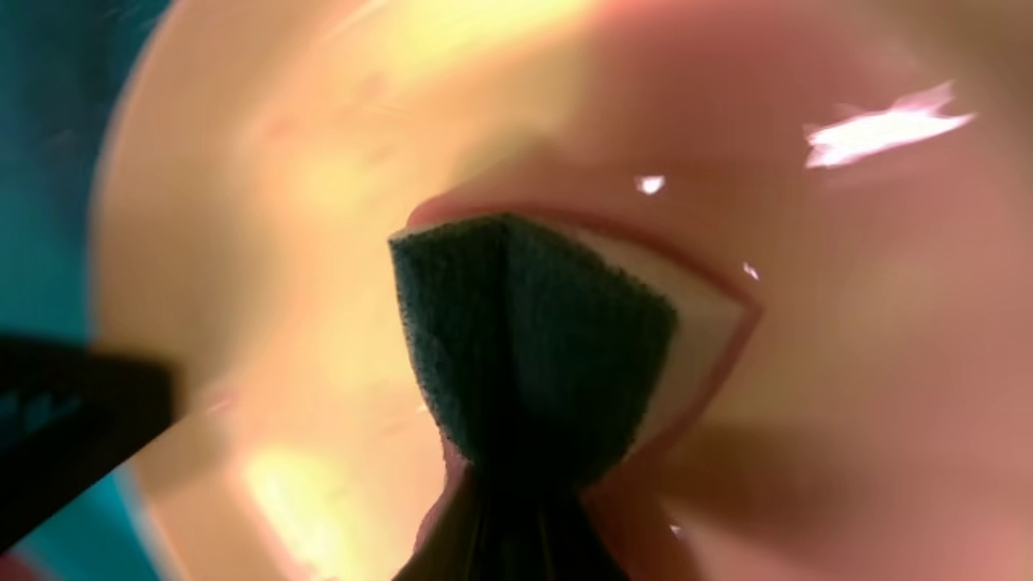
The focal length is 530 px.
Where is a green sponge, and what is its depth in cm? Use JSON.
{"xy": [539, 331], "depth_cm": 8.9}
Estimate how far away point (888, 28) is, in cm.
7.3
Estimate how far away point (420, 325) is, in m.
0.09
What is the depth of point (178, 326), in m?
0.12
